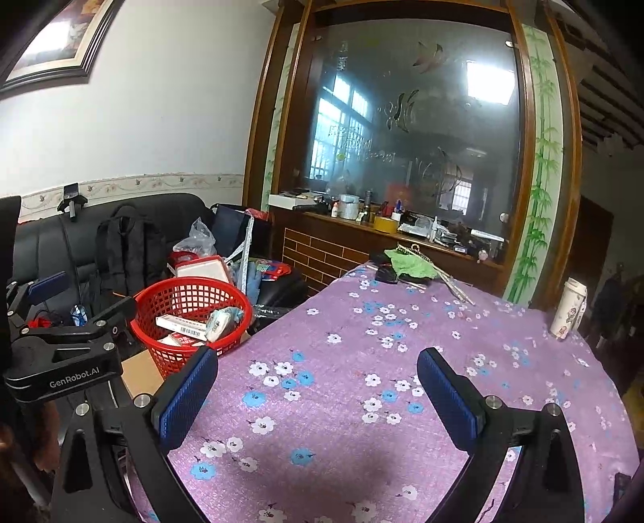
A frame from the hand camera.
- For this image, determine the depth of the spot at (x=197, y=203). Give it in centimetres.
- It's about 122.7 cm away.
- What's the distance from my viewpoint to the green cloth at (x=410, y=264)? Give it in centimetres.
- It's about 70.5 cm away.
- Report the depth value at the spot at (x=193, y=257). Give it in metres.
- It's roughly 1.022 m from the lens.
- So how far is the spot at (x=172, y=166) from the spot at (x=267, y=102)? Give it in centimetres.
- I get 72.3 cm.
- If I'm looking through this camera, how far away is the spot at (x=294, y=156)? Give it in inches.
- Looks like 52.0 in.
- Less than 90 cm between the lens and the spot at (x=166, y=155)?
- no
